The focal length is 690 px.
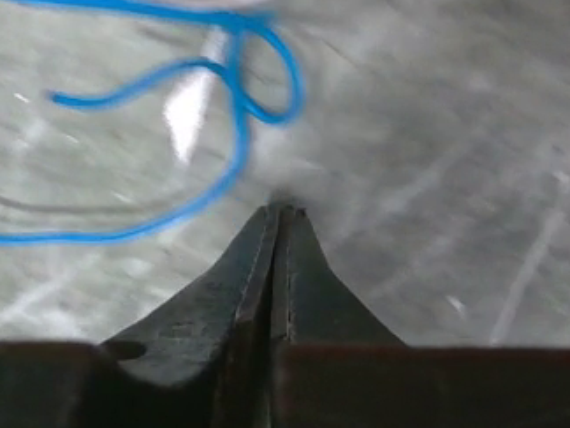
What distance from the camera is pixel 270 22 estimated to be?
5.08 inches

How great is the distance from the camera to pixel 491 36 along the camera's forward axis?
12.7 centimetres

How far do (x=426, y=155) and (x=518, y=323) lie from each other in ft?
0.162

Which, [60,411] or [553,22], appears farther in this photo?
[553,22]

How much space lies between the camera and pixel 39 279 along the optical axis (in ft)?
0.546

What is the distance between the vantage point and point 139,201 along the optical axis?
0.153m

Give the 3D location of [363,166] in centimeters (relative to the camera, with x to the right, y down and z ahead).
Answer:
(1.6, -1.0, 14.4)

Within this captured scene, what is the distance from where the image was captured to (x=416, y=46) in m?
0.129

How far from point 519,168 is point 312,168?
43 millimetres

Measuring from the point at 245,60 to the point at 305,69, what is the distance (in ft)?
0.039

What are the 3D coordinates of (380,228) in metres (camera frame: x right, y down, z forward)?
(0.021, 0.003, 0.151)

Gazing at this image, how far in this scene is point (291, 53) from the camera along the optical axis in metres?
0.132

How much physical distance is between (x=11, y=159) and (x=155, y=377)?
0.391 feet

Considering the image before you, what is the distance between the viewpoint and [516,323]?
0.532 feet

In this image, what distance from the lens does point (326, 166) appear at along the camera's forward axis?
144 millimetres

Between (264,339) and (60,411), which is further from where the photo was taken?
(264,339)

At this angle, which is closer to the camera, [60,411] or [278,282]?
[60,411]

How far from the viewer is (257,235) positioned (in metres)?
0.125

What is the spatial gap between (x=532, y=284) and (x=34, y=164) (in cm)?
11.3

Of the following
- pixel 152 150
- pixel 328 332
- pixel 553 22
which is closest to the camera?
pixel 328 332

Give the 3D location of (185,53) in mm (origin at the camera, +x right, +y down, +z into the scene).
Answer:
(-19, -31, 134)

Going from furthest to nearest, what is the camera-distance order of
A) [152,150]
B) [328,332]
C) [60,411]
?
1. [152,150]
2. [328,332]
3. [60,411]

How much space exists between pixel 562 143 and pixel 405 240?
0.127ft
